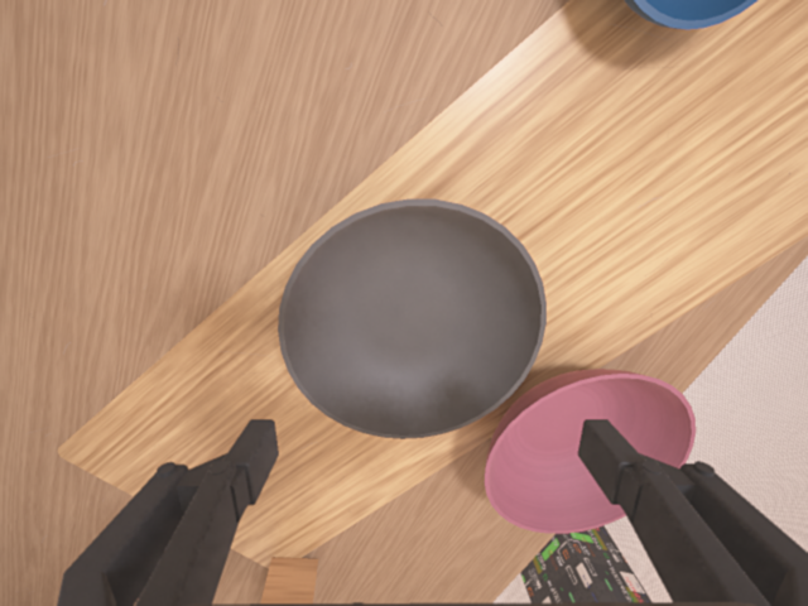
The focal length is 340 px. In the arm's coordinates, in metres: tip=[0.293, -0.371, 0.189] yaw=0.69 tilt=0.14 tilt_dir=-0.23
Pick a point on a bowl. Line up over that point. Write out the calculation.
Bowl: pixel (412, 318)
Where the gripper would land: (403, 315)
Offset right in the picture: about 0.004 m
Offset up in the picture: about -0.002 m
Picture right, in the arm's axes = (cos(yaw), sin(yaw)) = (cos(0.69), sin(0.69)) = (0.771, 0.637)
Picture up, in the arm's axes = (-sin(yaw), cos(yaw)) = (-0.637, 0.771)
Move = offset right * picture right + offset up * picture up = 0.004 * (0.771, 0.637) + (-0.002) * (-0.637, 0.771) = (0.004, 0.001) m
New position = tip + move = (0.293, -0.371) + (0.004, 0.001) = (0.297, -0.370) m
Length of the move = sqrt(0.004^2 + 0.001^2) = 0.004 m
Lined up to begin with (within 0.02 m)? 0.004 < 0.02, so yes
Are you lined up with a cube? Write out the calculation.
Cube: pixel (291, 581)
Where the gripper would land: (403, 315)
Offset right in the picture: about -0.098 m
Offset up in the picture: about -0.242 m
Picture right, in the arm's axes = (cos(yaw), sin(yaw)) = (cos(0.69), sin(0.69)) = (0.771, 0.637)
Picture up, in the arm's axes = (-sin(yaw), cos(yaw)) = (-0.637, 0.771)
Move = offset right * picture right + offset up * picture up = -0.098 * (0.771, 0.637) + (-0.242) * (-0.637, 0.771) = (0.079, -0.249) m
New position = tip + move = (0.293, -0.371) + (0.079, -0.249) = (0.372, -0.620) m
Length of the move = sqrt(0.079^2 + (-0.249)^2) = 0.261 m
Lined up (within 0.02 m)? 0.261 >= 0.02, so no
